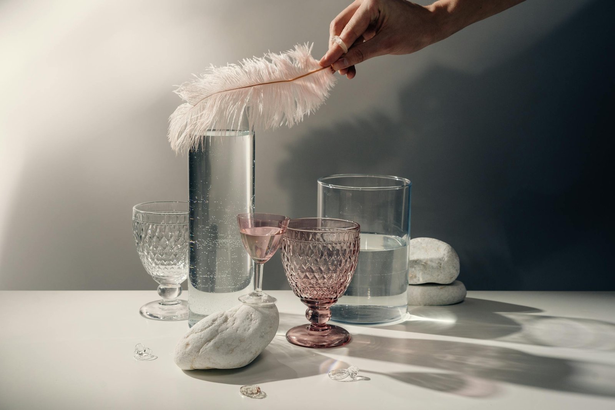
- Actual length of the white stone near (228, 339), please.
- 4.5 inches
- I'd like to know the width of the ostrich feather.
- 3.0 inches
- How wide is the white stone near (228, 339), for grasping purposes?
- 2.4 inches
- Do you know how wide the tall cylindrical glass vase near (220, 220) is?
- 2.8 inches
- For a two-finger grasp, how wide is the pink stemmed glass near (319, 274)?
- 2.8 inches
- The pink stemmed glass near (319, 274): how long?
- 5.5 inches
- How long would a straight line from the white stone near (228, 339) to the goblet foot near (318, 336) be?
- 5.0 inches
